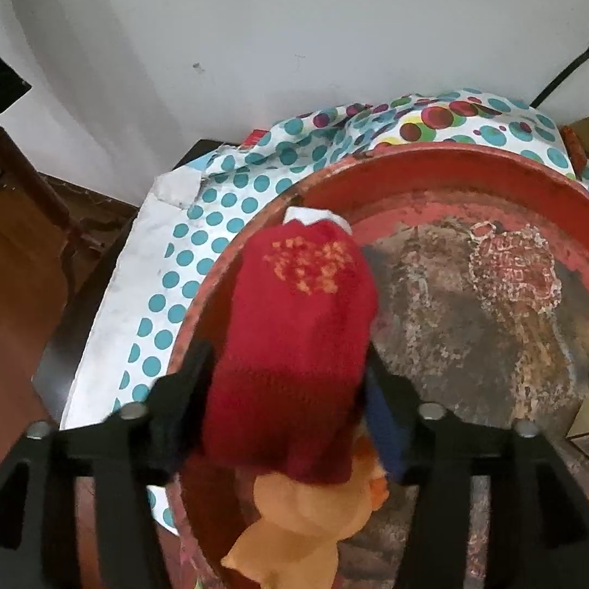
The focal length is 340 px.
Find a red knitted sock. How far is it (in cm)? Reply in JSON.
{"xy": [295, 344], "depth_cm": 9.5}
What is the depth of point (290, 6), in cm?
29.8
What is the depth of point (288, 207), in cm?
19.2
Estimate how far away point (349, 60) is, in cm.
33.0
